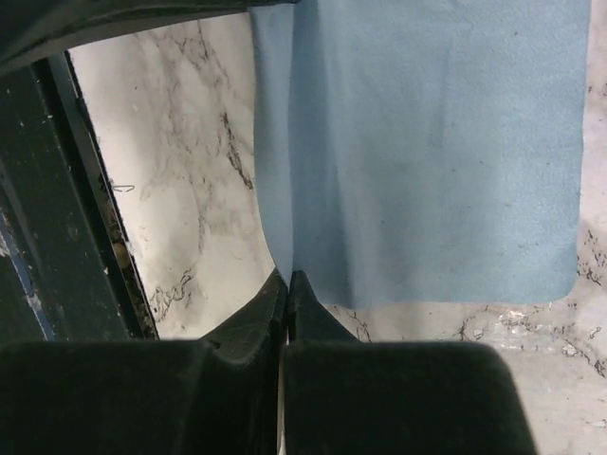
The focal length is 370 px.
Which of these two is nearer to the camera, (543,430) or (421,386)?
(421,386)

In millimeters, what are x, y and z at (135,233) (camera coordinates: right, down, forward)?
(-81, 2, 175)

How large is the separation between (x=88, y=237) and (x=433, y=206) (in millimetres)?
167

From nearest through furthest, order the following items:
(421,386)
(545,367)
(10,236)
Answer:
1. (421,386)
2. (545,367)
3. (10,236)

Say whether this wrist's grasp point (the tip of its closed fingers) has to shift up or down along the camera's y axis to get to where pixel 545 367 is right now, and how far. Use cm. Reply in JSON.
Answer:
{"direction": "down", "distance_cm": 3.1}

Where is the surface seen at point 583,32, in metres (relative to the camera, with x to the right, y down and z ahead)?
(0.075, -0.054, 0.100)

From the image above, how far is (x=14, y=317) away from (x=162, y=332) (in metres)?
0.11

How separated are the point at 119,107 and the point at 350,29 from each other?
0.330ft

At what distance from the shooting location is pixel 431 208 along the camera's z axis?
12.9cm

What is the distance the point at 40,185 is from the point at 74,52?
0.07 m

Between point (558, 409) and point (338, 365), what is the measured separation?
5.99 inches

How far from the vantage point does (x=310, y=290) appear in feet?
0.39

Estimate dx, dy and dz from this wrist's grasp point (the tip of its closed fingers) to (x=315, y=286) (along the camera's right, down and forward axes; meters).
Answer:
(0.009, 0.004, 0.004)

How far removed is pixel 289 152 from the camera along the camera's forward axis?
13.8cm

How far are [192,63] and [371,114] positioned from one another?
7.0 cm

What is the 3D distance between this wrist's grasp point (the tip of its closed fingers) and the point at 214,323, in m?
0.06

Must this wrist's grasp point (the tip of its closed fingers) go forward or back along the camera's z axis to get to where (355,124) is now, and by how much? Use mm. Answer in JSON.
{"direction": "back", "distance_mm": 22}

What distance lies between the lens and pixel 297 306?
10.2 centimetres

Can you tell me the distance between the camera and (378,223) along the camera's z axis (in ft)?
0.45

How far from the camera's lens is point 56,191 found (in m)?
0.18

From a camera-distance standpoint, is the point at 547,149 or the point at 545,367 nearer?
the point at 547,149

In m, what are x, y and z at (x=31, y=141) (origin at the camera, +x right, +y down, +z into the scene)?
(-0.133, -0.043, 0.178)

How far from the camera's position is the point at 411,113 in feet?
0.40

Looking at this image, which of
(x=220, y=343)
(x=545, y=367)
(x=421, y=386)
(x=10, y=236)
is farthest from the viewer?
(x=10, y=236)

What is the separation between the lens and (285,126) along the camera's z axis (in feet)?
0.44

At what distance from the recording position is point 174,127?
0.15 metres

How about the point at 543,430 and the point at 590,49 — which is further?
the point at 543,430
